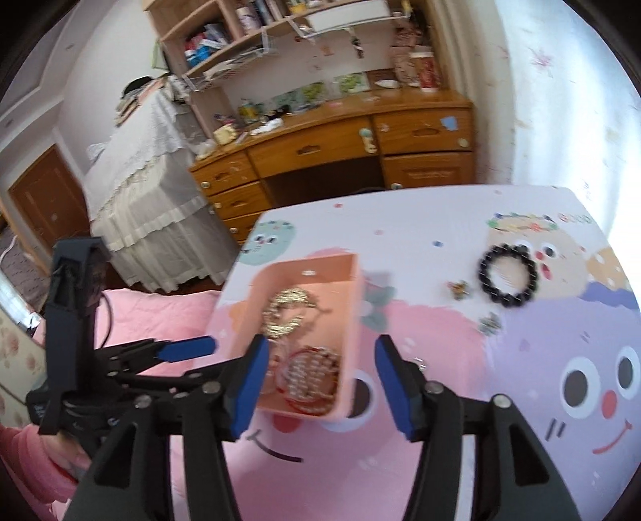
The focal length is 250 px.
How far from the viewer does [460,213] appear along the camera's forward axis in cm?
32.5

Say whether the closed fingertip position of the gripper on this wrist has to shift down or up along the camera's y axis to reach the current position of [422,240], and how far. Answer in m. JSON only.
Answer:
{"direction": "up", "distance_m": 0.086}

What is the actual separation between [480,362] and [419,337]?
0.234ft

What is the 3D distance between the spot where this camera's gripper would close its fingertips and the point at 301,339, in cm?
15.6

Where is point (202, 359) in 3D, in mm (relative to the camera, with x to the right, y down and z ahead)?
(-172, 119, 308)

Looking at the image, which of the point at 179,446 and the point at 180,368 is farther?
the point at 180,368

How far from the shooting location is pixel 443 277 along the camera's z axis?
0.269m

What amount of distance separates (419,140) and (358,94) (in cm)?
48.7

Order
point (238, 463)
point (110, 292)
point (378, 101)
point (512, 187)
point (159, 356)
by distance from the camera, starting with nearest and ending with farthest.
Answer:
point (159, 356) < point (238, 463) < point (512, 187) < point (378, 101) < point (110, 292)

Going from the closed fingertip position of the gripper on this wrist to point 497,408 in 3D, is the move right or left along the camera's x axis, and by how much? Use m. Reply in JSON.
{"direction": "right", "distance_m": 0.058}

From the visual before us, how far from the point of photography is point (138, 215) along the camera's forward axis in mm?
1110

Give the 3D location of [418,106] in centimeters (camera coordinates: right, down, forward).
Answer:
(29.9, -52.8, 58.2)

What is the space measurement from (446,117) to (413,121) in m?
0.115

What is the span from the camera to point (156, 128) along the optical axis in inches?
33.46

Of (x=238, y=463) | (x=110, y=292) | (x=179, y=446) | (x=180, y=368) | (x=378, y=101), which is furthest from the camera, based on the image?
(x=110, y=292)

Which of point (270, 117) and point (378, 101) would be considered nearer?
point (378, 101)

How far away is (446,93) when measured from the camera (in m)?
0.616

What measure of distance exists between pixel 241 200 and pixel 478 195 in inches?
38.62

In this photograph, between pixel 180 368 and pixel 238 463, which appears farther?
pixel 180 368

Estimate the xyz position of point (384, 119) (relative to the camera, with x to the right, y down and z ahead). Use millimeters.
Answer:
(201, -501, 651)

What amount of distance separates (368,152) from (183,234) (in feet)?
3.252

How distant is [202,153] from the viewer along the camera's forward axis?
3.038 feet

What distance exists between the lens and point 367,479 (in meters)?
0.159

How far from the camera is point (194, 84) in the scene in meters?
0.777

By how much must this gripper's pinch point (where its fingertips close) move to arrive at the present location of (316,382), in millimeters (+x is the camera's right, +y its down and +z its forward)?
(-7, 72, 105)

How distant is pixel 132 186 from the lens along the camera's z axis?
3.397ft

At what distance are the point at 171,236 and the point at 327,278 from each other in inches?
49.78
